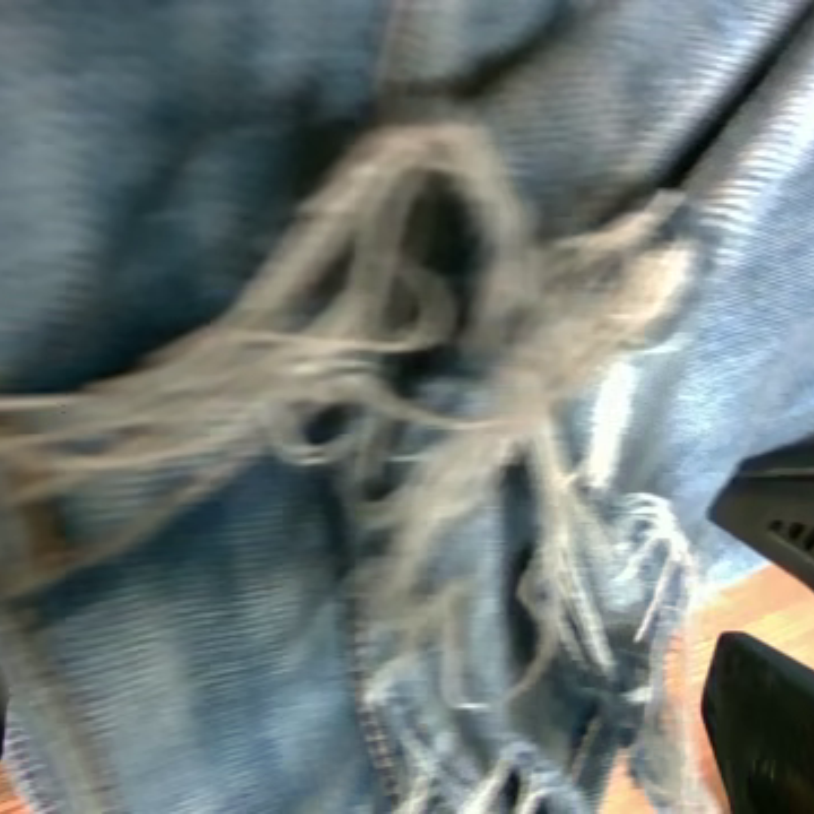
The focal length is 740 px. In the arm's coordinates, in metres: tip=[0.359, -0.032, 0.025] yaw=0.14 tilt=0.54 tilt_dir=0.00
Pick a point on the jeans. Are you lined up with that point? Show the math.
Jeans: at (292, 313)
Spot straight below the gripper: (246, 526)
Offset right in the picture: about 0.010 m
Offset up in the picture: about 0.036 m
Picture right, in the arm's axes = (cos(yaw), sin(yaw)) = (cos(0.14), sin(0.14)) = (0.990, 0.140)
Picture up, in the arm's axes = (-sin(yaw), cos(yaw)) = (-0.140, 0.990)
Move = offset right * picture right + offset up * picture up = 0.010 * (0.990, 0.140) + 0.036 * (-0.140, 0.990) = (0.005, 0.037) m
New position = tip + move = (0.359, -0.032) + (0.005, 0.037) = (0.364, 0.005) m
Length of the move = sqrt(0.005^2 + 0.037^2) = 0.037 m
Lined up (within 0.02 m)? 0.037 >= 0.02, so no
